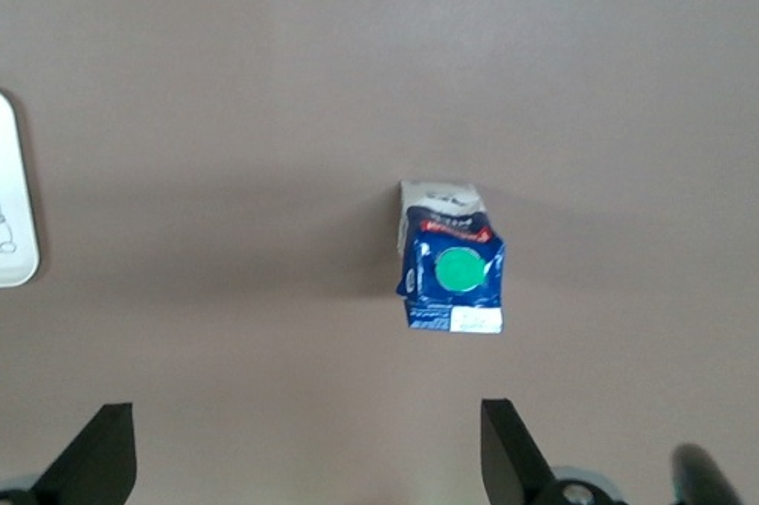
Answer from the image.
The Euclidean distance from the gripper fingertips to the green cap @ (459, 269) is 281 mm.
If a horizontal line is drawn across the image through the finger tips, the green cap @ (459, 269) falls above it.
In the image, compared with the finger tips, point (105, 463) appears lower.
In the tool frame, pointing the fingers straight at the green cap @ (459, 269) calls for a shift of 95 mm right and 24 mm down.
